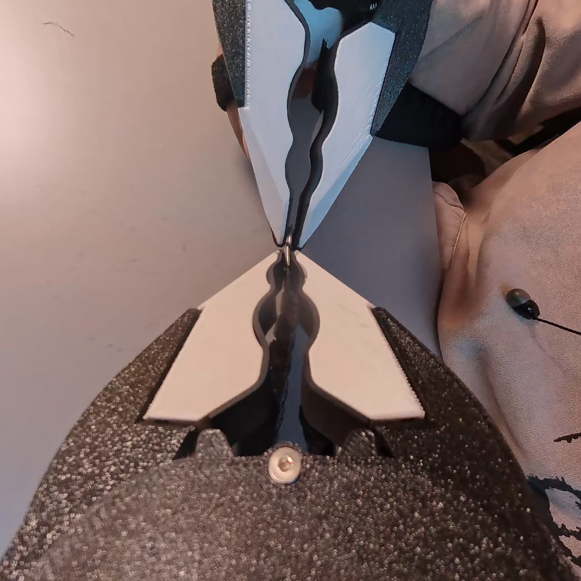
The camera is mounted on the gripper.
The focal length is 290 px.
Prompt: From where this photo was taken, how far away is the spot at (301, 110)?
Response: about 23 cm

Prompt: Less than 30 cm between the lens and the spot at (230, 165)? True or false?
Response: true

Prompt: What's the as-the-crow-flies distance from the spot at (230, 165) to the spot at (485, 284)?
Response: about 21 cm

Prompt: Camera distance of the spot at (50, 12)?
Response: about 16 cm

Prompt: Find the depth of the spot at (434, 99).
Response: about 28 cm

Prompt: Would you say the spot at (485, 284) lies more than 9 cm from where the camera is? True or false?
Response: true

